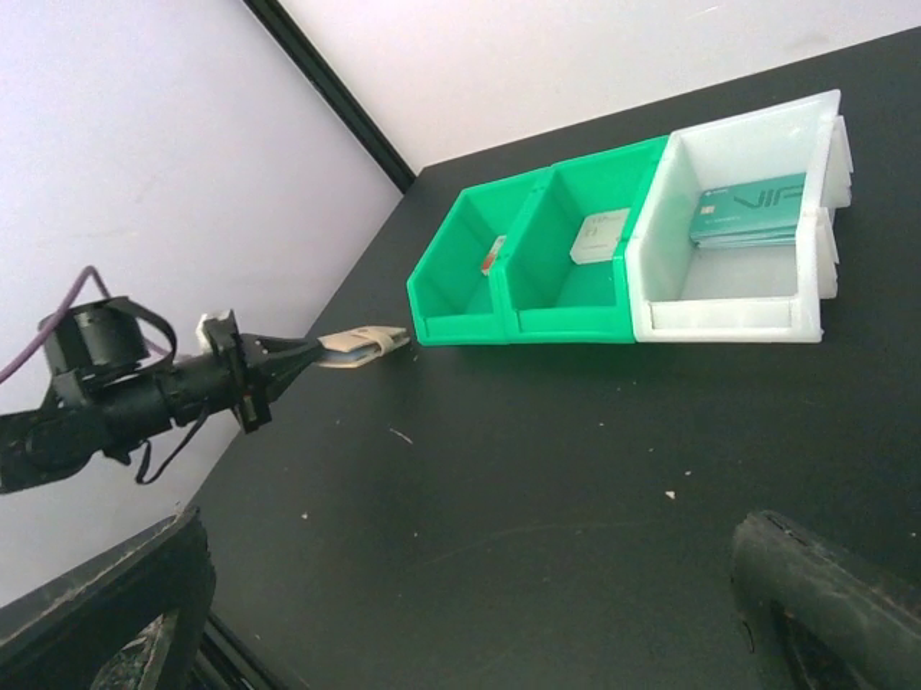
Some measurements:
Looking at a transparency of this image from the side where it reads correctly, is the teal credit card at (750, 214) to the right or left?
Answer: right
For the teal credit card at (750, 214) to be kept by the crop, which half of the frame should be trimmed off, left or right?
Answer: left
